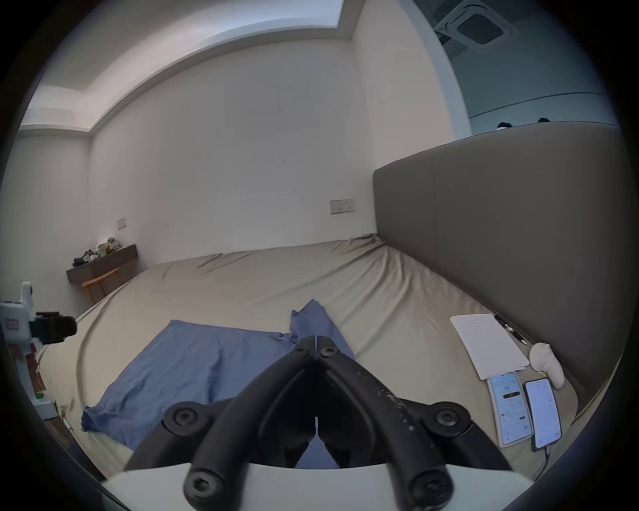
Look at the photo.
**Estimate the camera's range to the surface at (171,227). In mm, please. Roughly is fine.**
1274

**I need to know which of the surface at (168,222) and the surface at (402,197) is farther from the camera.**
surface at (168,222)

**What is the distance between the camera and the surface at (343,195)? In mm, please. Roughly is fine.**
1318

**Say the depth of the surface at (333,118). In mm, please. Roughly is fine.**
1146

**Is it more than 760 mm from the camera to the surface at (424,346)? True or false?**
False

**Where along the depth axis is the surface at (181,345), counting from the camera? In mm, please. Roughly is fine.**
409

